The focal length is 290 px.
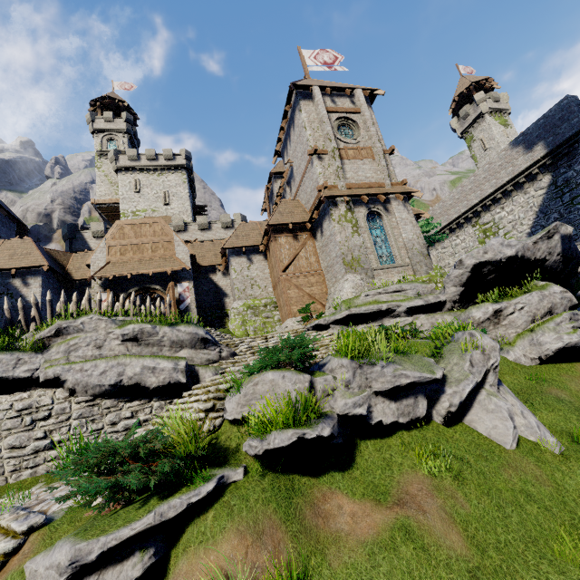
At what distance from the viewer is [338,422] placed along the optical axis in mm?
6605

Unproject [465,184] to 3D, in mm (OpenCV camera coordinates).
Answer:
(16147, -9722, 26703)

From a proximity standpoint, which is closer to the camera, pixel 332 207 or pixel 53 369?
pixel 53 369

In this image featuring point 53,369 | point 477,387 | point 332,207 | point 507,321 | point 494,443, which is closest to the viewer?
point 494,443

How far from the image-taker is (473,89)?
49562 millimetres

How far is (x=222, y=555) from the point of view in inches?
185

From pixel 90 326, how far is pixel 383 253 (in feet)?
52.3

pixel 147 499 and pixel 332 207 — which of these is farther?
pixel 332 207

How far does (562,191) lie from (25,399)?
104 ft

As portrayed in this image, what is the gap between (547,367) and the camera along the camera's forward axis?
11008 mm

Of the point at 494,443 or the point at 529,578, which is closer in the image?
the point at 529,578

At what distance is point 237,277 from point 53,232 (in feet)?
262

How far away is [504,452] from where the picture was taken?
6.63 metres

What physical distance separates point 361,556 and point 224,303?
20249 millimetres

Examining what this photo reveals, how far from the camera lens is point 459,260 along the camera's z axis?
1393 centimetres

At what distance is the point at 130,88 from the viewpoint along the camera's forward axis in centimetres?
5456

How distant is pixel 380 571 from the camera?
15.3ft

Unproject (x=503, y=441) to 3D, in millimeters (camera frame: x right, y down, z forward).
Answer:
(5019, 3570, 6820)

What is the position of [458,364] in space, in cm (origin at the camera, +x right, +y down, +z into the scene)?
(451, 201, 778)

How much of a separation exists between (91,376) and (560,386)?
16077 millimetres

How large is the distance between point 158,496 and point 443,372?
6.81 metres

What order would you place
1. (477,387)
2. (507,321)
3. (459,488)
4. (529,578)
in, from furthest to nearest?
(507,321)
(477,387)
(459,488)
(529,578)

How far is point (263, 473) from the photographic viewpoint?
591 cm
